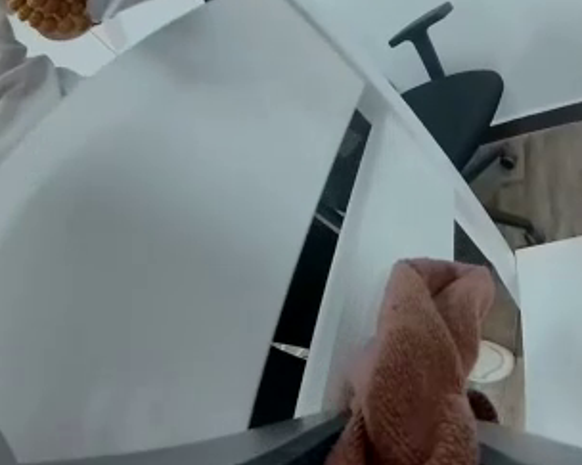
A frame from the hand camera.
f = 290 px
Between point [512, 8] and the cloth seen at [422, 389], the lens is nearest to the cloth seen at [422, 389].
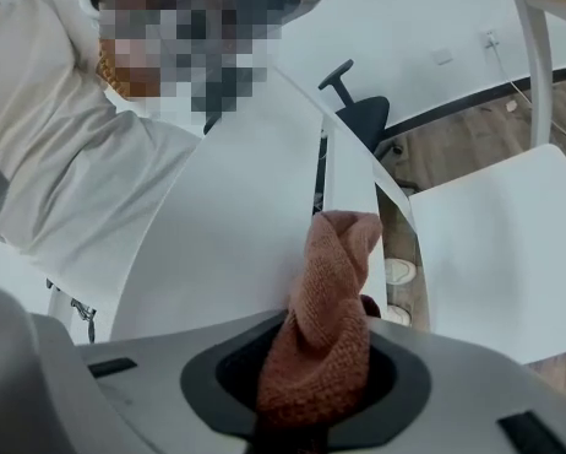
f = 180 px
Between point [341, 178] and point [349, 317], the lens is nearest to point [349, 317].
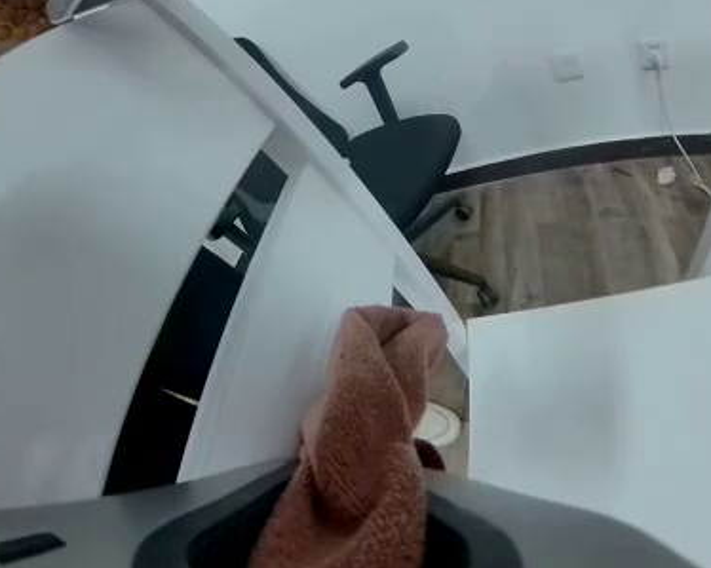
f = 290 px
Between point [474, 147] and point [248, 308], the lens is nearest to point [248, 308].
